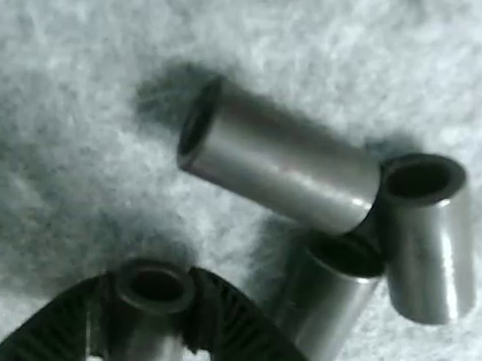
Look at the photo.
The maximum extent of the grey metal sleeve at (242, 144) is roughly 3.7 centimetres.
